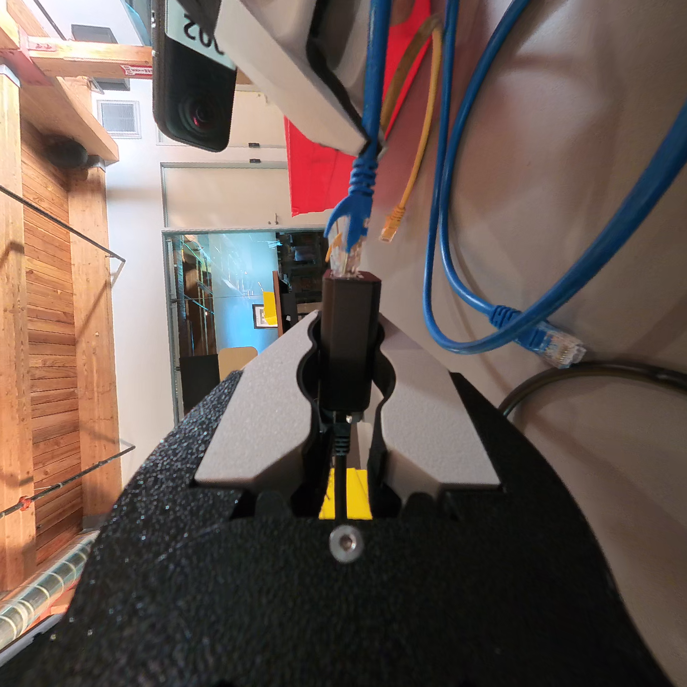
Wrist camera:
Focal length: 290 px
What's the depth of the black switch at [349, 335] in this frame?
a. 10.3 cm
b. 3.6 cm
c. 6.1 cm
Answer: a
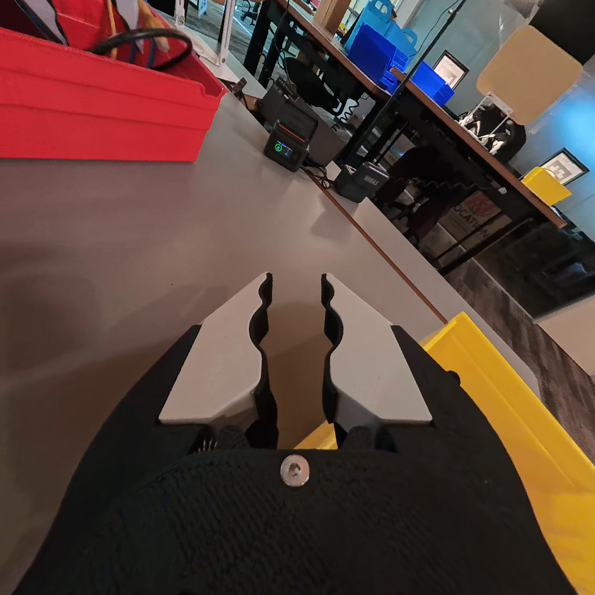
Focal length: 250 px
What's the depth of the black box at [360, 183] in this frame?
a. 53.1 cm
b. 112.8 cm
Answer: a
